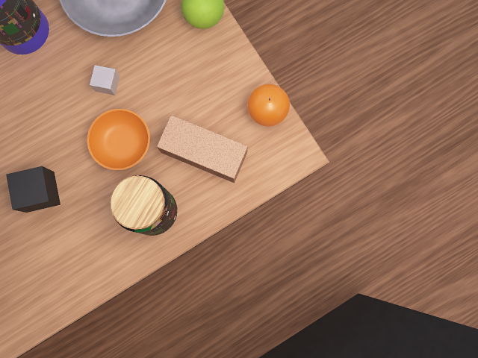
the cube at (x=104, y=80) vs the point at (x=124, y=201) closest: the point at (x=124, y=201)
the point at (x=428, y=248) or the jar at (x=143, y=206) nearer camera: the jar at (x=143, y=206)
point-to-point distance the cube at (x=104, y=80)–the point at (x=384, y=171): 89.5 centimeters
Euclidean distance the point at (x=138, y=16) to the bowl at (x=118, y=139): 21.3 centimeters
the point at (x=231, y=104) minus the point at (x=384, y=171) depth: -60.4 centimeters
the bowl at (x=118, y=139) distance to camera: 90.5 centimeters
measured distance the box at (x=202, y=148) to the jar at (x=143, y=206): 15.3 centimeters
